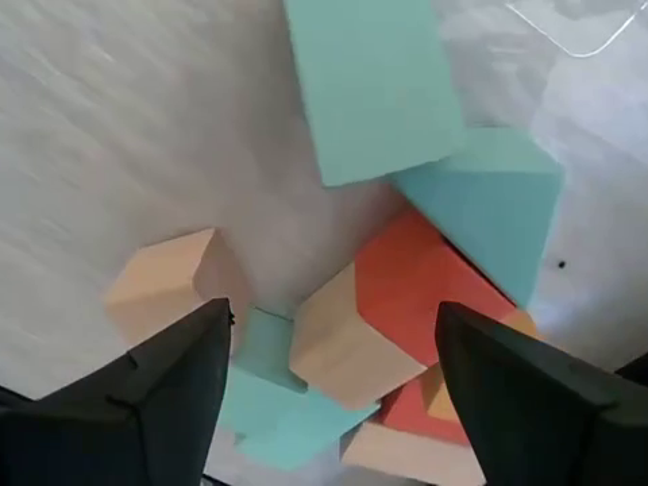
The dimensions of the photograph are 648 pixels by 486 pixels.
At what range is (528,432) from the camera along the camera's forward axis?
0.077 metres

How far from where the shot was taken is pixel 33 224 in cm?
14.7

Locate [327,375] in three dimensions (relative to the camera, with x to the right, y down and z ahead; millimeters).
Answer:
(1, 41, 135)

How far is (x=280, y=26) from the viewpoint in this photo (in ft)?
0.362

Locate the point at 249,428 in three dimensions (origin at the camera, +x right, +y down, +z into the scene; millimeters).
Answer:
(-28, 68, 160)

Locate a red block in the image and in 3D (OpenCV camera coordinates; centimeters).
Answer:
(420, 282), at (2.4, 1.0, 11.3)

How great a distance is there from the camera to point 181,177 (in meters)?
0.135

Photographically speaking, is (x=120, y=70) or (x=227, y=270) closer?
(x=120, y=70)

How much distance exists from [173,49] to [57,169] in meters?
0.057

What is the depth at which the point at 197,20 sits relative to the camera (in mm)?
110

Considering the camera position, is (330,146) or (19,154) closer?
(330,146)

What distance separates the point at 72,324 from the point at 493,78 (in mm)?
176

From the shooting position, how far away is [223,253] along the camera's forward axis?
142 mm

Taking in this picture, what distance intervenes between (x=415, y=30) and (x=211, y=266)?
8.3 centimetres

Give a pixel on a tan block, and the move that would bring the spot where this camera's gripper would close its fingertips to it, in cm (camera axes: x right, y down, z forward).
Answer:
(342, 347), offset (0.2, 1.2, 1.8)

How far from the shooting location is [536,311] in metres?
0.159

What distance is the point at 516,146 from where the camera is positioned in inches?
4.32

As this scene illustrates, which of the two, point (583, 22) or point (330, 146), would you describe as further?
point (583, 22)

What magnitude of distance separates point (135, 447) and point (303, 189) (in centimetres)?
9.4
